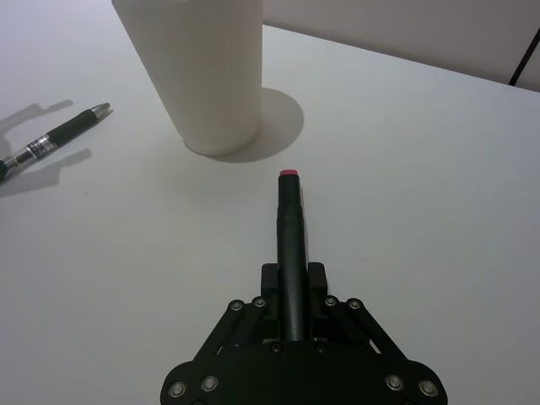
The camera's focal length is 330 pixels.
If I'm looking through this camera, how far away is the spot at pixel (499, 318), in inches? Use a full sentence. In this image, the depth of the spot at pixel (499, 318) is roughly 7 in.
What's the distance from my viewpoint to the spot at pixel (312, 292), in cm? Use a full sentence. The range from the camera to the spot at pixel (312, 292) is 16 cm.
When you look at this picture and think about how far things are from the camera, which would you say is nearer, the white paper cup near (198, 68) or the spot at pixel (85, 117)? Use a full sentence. Of the white paper cup near (198, 68) and the spot at pixel (85, 117), the shallower in depth is the white paper cup near (198, 68).
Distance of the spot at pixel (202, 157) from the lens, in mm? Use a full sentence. From the viewpoint of this photo, the spot at pixel (202, 157) is 246 mm away.
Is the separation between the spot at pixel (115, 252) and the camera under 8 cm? no
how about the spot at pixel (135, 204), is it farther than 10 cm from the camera yes
